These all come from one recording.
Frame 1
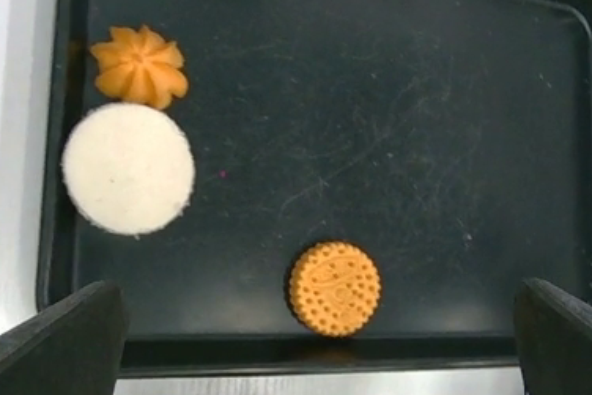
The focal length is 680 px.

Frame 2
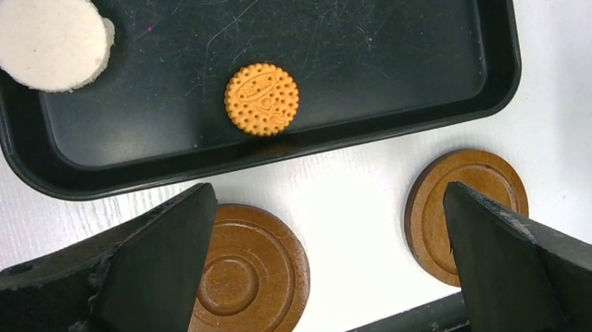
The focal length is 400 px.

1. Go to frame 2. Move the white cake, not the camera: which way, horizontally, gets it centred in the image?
right
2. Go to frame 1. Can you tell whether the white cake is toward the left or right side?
left
